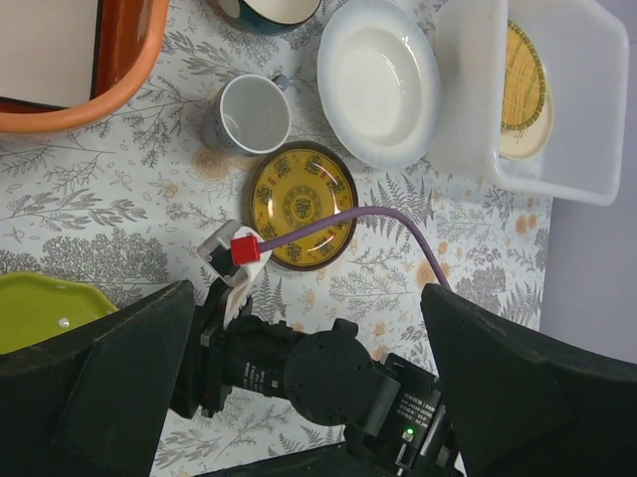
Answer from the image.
How far from the camera would you say point (448, 84) is? 21.1 in
In this picture, how far from the camera is point (206, 234)? 16.1 in
distance from point (448, 84) to point (21, 189)? 20.2 in
Quick check: how far is point (336, 32) from point (127, 400)? 17.7 in
In this picture, how far from the camera is point (401, 381)? 11.9 in
Relative to the camera, is point (127, 400) nearer than point (336, 32)? Return a boolean. true
Can you tell me whether point (21, 189) or point (365, 16) is closer to the camera? point (21, 189)
How far apart are point (401, 381) and point (365, 16) in real space, point to point? 16.3 in
